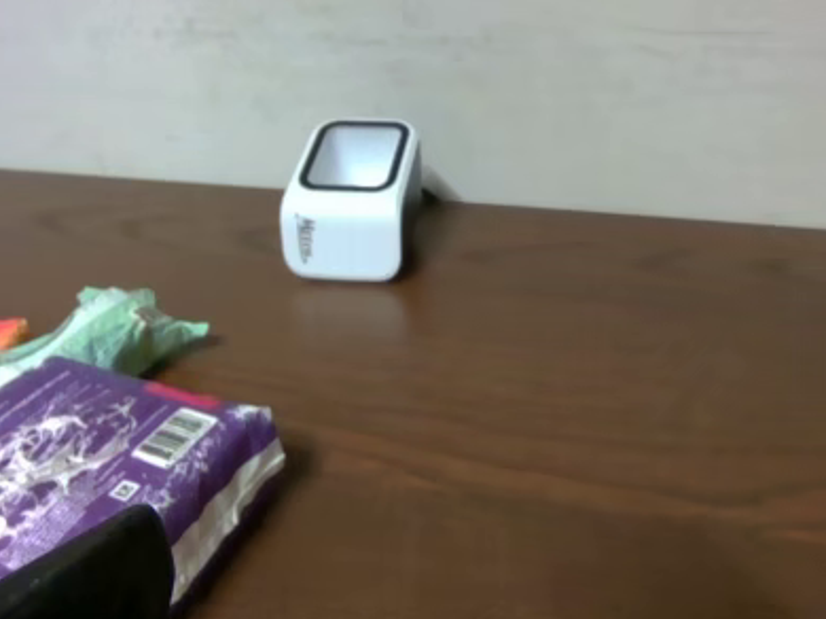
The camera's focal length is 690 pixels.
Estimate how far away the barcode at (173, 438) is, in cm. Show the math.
Physical span ~ 2.7 cm
Opposite edges: (148, 462), (199, 414)
Span in pixels = sqrt((199 - 148)**2 + (462 - 414)**2) = 70 px
Depth = focal length * physical span / span in pixels = 690 * 2.7 / 70 = 26.6 cm
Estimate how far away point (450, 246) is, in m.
0.550
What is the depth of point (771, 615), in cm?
26.8
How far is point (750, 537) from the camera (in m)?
0.300
